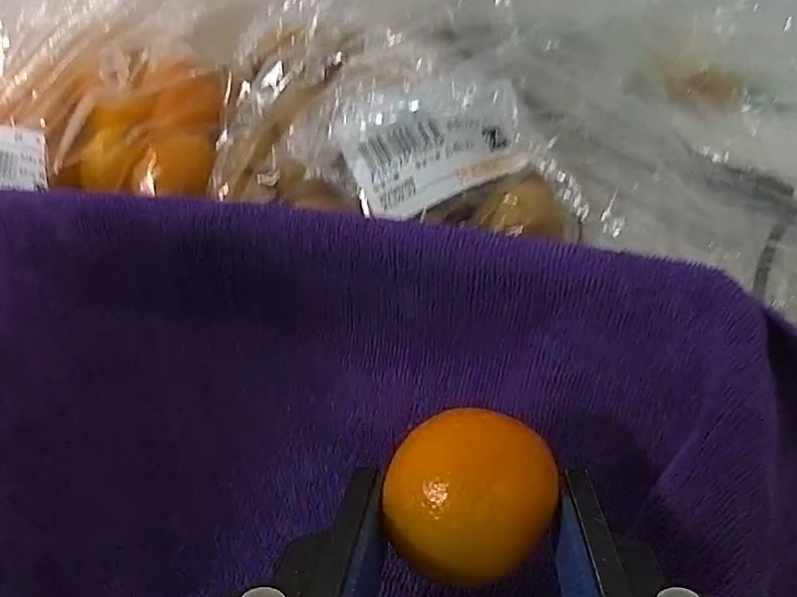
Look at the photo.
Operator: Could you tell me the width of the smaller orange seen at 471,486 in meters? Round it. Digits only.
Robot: 0.03
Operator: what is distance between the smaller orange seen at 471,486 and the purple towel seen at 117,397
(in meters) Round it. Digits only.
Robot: 0.12
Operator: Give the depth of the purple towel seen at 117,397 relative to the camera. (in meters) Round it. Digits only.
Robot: 0.16
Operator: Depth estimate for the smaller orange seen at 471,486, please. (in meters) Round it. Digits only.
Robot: 0.10
